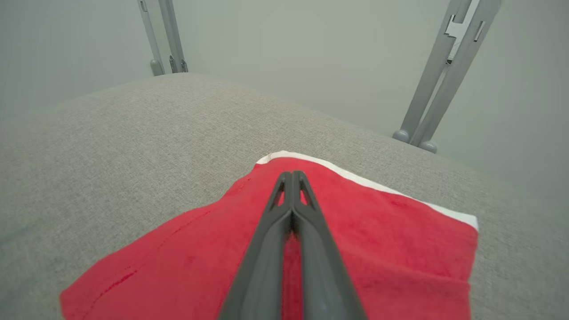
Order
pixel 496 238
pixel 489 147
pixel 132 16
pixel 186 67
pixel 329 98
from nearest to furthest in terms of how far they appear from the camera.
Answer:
1. pixel 496 238
2. pixel 489 147
3. pixel 329 98
4. pixel 132 16
5. pixel 186 67

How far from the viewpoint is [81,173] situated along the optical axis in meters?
0.217

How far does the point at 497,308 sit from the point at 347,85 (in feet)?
1.851

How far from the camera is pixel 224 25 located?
0.783 metres

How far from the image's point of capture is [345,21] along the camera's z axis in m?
0.537

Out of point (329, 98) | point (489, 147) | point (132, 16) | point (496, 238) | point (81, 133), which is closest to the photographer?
point (496, 238)

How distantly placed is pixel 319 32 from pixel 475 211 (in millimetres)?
558

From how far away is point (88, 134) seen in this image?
271mm

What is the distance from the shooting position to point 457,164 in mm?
268

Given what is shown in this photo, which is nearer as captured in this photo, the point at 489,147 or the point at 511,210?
the point at 511,210

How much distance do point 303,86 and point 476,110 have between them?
442mm

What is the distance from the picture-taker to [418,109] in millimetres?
524

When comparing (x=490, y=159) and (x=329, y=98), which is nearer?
(x=490, y=159)

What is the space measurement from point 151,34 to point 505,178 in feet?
4.203

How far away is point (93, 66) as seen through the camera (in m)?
0.782

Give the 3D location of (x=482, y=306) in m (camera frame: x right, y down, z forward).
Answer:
(0.128, 0.095, 0.133)

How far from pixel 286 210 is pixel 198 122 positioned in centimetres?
25.5

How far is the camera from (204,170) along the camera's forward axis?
222 millimetres

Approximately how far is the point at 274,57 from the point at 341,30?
0.243 meters

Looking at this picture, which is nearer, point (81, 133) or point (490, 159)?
point (81, 133)

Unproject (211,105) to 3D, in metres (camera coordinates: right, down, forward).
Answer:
(-0.114, -0.084, 0.347)

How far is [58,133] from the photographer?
27.6 centimetres

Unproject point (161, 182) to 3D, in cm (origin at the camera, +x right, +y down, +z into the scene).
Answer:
(-11.7, 2.3, 20.7)
